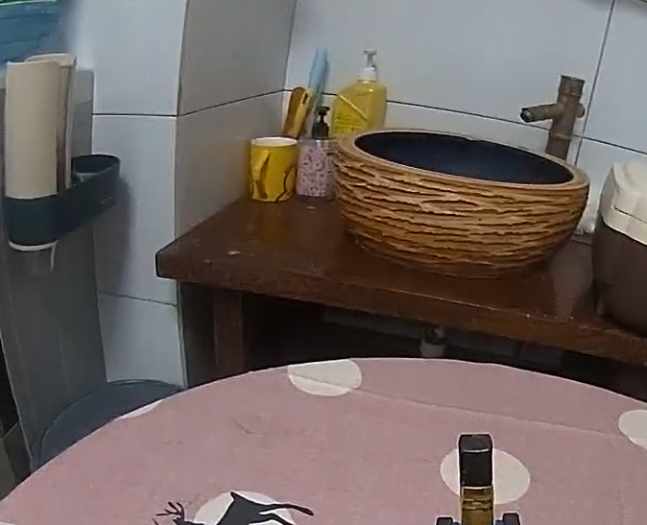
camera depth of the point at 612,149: 103 cm
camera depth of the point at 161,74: 81 cm
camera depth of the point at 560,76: 101 cm
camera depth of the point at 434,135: 101 cm
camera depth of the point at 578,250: 93 cm
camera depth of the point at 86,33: 82 cm
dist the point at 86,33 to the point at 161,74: 16 cm
